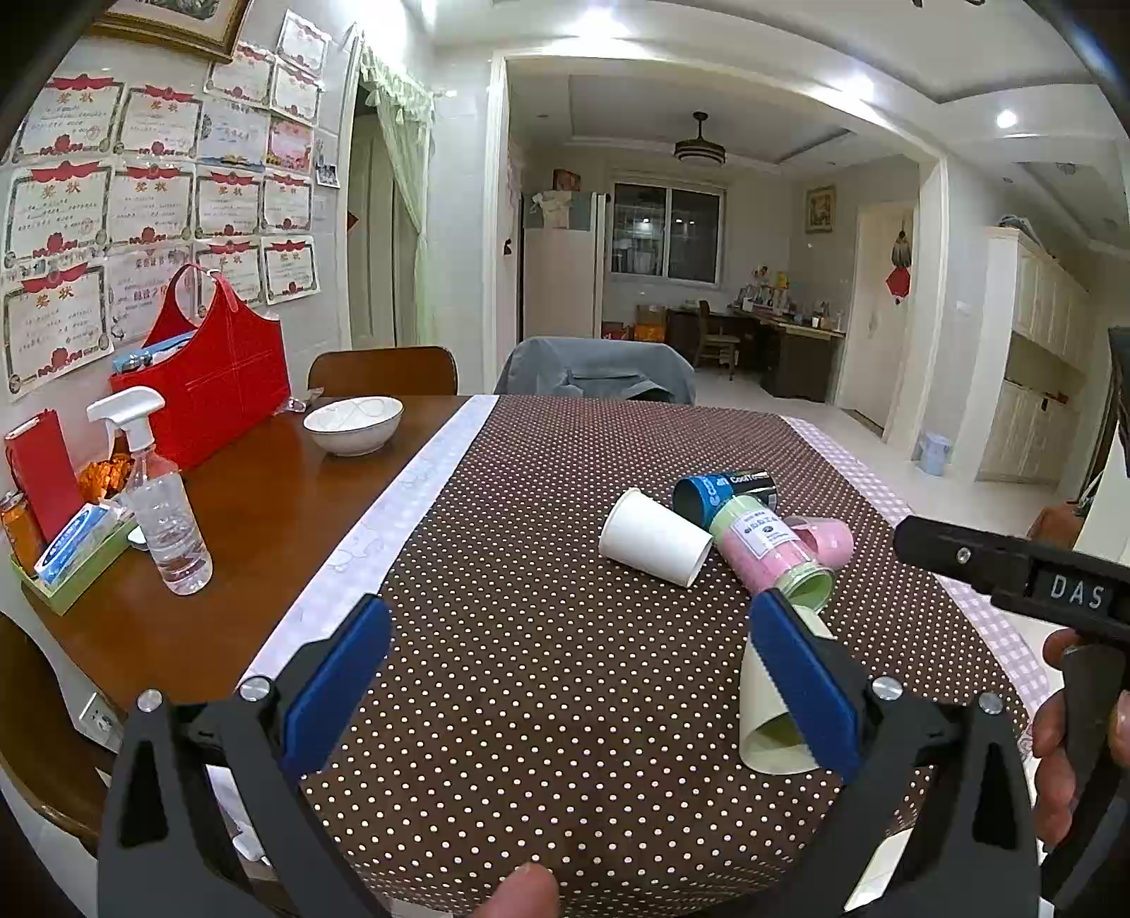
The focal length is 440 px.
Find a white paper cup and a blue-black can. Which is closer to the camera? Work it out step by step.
White paper cup: at (649, 537), depth: about 37.1 cm
Blue-black can: at (700, 495), depth: about 42.5 cm
Comparison: 37.1 < 42.5
Answer: white paper cup
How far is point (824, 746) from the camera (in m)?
0.064
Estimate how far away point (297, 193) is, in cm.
95.4
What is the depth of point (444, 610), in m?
0.345
